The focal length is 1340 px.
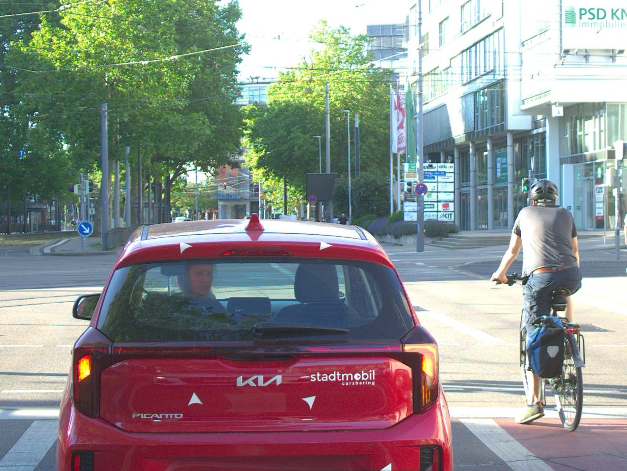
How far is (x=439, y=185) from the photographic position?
59.7m

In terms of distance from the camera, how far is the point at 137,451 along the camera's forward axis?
507 cm

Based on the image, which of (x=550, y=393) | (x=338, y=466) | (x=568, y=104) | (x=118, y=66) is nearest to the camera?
(x=338, y=466)

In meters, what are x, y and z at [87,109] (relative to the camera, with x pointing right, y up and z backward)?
(-10.56, 5.83, -62.78)

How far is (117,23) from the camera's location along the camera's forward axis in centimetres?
6206

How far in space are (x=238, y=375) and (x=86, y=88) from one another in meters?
61.2

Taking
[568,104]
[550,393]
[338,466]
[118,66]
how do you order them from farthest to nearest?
[568,104] → [118,66] → [550,393] → [338,466]

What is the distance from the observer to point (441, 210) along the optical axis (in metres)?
68.7

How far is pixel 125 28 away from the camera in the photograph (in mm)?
62441

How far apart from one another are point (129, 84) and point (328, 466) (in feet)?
199

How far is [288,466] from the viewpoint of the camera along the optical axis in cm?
510

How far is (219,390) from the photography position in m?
5.11

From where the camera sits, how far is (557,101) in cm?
7057

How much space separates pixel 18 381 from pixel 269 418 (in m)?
7.49

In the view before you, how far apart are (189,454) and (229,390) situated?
0.28 m

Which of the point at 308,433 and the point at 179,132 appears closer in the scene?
the point at 308,433

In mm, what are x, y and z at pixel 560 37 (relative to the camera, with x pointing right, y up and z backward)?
(12124, 9666, -65725)

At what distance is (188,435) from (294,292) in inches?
26.8

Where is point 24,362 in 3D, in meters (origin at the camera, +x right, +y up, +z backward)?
(-2.95, -1.28, -13.72)

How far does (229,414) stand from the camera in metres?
5.12

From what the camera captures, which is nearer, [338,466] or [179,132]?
[338,466]

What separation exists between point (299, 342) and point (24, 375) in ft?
26.1

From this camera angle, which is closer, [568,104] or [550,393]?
[550,393]
